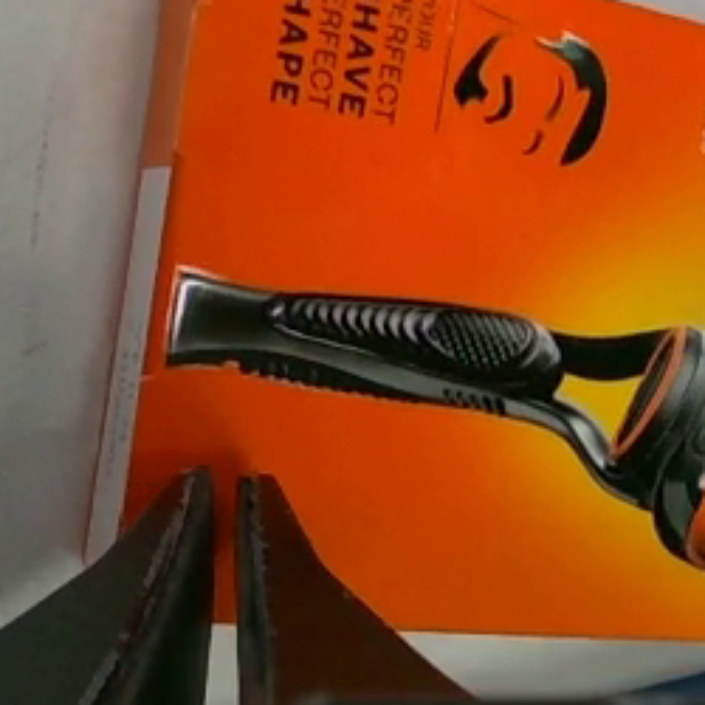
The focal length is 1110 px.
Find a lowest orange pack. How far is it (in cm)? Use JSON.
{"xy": [621, 322], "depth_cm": 17.2}
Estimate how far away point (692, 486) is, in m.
0.180
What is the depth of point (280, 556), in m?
0.108
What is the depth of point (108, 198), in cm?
16.8
